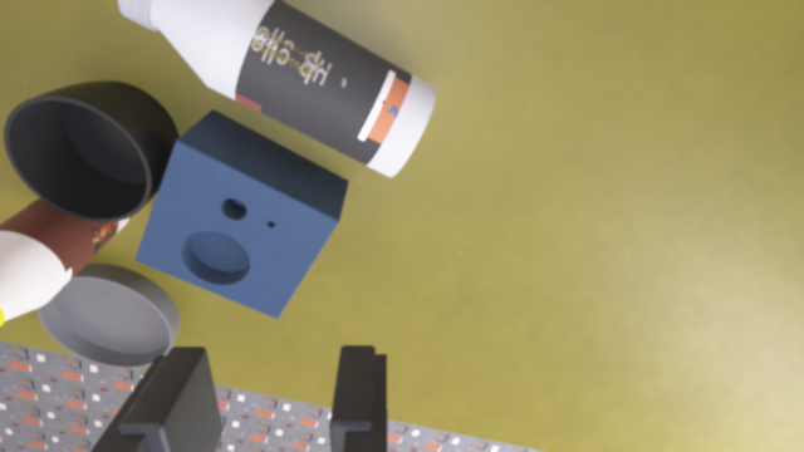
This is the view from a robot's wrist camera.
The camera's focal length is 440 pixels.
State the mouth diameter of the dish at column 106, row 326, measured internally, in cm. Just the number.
9.5
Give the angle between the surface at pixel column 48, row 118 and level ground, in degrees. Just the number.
84
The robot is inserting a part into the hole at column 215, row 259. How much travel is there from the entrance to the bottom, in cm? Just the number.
1.3
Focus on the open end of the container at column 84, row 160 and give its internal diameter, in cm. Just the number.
6.9
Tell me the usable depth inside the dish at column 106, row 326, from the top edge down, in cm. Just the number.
1.4
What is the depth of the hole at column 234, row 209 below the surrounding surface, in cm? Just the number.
1.6
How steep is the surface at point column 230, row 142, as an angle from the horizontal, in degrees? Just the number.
90
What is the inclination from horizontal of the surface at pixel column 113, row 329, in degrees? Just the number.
0
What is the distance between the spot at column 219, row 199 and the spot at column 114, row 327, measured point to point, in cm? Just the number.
20.6
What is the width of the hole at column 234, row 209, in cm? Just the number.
1.4
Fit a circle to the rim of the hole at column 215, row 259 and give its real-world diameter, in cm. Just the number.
4.1
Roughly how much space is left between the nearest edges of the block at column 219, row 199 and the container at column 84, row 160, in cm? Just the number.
0.4
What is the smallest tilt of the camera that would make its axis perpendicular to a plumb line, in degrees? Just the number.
57
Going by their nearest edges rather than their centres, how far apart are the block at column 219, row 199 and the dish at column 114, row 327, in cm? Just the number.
6.3
